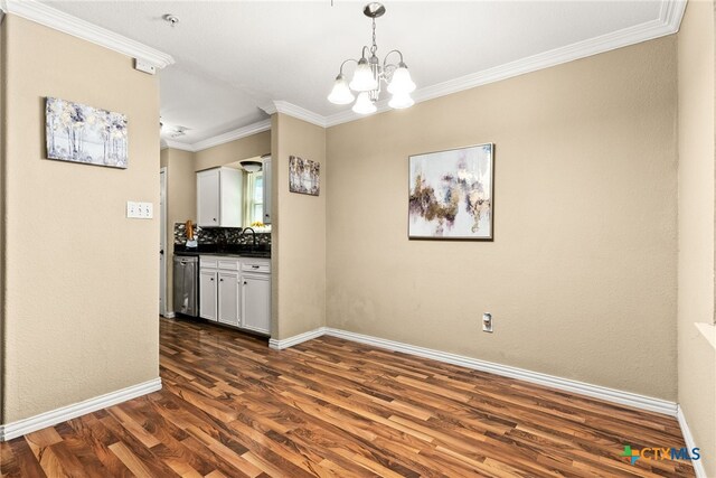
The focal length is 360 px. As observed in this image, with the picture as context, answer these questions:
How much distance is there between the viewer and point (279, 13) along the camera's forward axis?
212 cm

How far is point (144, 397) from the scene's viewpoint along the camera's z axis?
2.44m

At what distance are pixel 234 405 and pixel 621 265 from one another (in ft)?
8.81

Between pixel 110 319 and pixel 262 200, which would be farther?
pixel 262 200

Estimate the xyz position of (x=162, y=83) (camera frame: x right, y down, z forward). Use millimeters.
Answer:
(-1706, -1359, 3131)

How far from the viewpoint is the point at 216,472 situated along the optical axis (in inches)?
65.2

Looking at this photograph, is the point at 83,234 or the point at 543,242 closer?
the point at 83,234

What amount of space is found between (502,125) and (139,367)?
10.6 ft

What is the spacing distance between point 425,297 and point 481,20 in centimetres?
216

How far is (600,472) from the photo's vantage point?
166 centimetres

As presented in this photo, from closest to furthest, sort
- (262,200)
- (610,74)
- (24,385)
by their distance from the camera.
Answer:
(24,385) → (610,74) → (262,200)

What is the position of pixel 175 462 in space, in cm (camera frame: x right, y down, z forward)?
(-89, 108, 173)

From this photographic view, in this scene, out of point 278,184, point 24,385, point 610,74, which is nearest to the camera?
point 24,385

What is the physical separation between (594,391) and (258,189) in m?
4.44

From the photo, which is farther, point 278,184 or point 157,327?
point 278,184

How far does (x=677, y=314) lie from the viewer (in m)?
2.18

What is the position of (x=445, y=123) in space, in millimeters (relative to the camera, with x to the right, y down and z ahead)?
(768, -1008, 3133)

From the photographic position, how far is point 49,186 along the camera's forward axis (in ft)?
6.89

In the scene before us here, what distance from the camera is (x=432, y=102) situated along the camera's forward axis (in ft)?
10.6

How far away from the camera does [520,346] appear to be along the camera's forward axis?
9.02 feet

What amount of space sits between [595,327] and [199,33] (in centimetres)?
328

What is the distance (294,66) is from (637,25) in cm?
230

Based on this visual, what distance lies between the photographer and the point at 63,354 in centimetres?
215
